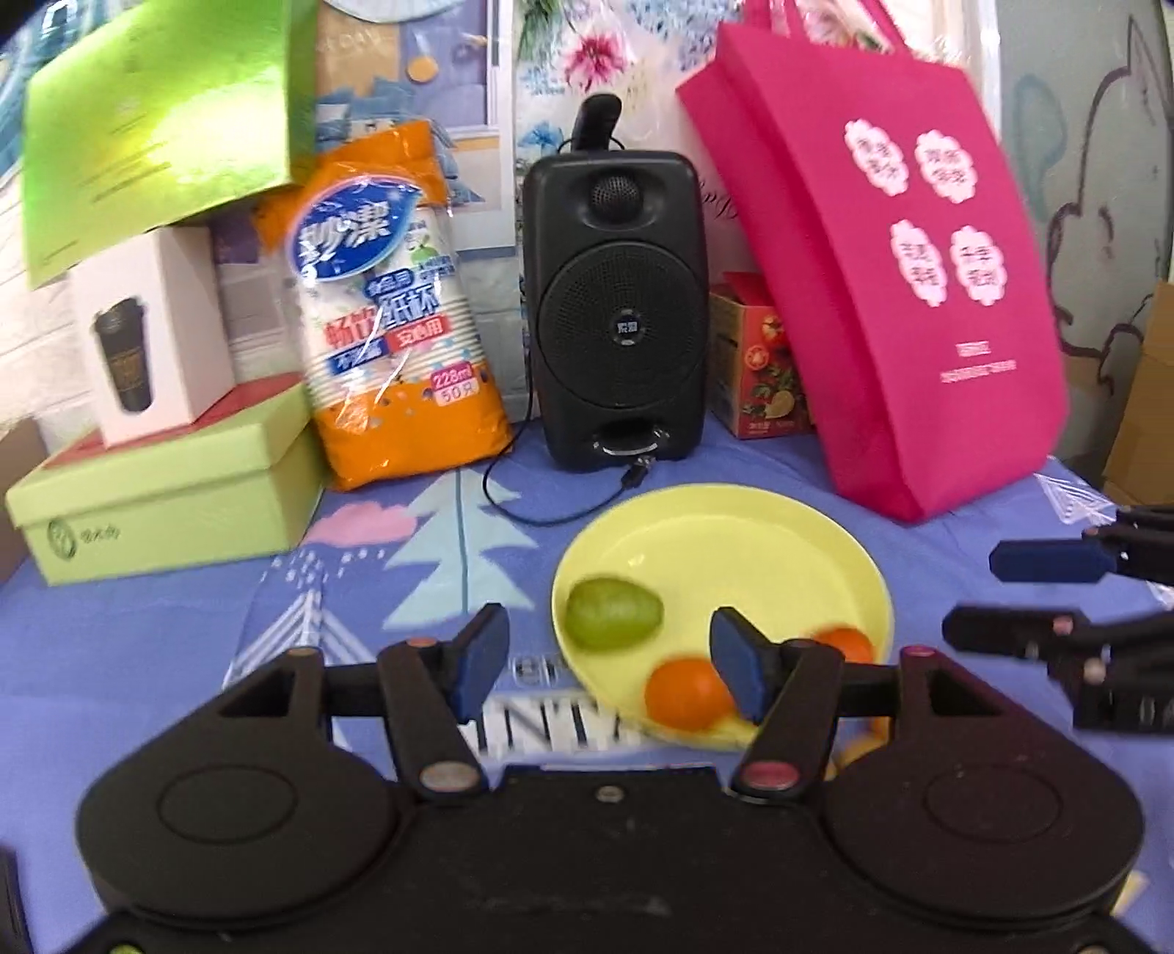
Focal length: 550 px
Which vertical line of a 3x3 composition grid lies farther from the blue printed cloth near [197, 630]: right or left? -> right
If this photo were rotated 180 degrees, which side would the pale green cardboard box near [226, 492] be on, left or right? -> right
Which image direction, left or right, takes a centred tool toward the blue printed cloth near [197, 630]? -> left
